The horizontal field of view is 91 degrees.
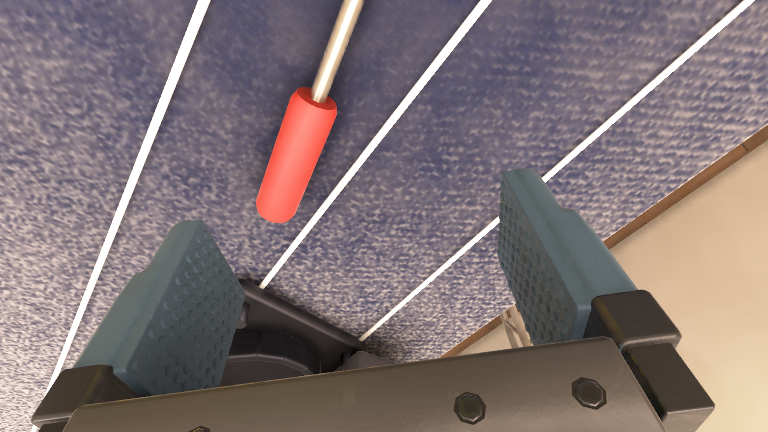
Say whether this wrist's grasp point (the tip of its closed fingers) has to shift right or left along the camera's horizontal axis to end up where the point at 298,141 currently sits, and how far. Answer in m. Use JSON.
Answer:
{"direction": "left", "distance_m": 0.042}

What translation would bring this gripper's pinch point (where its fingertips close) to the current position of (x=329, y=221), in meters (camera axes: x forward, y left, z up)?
(0.165, 0.034, 0.004)

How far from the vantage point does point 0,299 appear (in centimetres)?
33.1

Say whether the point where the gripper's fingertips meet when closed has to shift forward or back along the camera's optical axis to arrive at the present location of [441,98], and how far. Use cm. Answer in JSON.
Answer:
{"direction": "forward", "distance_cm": 10.8}

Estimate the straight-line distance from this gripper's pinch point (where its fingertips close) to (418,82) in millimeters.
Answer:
135

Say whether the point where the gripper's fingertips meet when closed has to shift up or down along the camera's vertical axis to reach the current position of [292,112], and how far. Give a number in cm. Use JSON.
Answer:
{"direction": "up", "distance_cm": 6.6}

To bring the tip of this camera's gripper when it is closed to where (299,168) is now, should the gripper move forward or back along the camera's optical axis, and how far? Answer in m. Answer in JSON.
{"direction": "forward", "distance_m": 0.103}

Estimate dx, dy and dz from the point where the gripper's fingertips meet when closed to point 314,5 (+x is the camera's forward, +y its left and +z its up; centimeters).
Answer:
(7.2, 2.9, 12.0)

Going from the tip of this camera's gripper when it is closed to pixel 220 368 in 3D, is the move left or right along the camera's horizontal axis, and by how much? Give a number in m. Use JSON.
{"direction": "left", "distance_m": 0.043}

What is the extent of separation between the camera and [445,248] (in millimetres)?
322

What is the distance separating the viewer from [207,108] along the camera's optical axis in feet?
0.770

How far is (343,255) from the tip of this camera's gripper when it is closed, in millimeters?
193

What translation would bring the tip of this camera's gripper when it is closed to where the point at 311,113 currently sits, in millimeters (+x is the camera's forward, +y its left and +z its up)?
(81, 32, 65)

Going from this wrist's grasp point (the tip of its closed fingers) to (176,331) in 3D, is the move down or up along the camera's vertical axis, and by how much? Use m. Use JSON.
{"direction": "down", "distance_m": 0.022}

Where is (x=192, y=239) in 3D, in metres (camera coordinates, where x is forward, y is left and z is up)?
(0.114, 0.058, -0.007)

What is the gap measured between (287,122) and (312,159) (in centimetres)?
2.7

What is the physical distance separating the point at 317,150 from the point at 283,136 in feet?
0.070

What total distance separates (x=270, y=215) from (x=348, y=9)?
13.5 cm

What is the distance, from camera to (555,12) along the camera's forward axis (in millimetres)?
211

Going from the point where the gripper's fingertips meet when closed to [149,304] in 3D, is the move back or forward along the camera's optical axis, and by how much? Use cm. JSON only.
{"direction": "back", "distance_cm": 3.6}
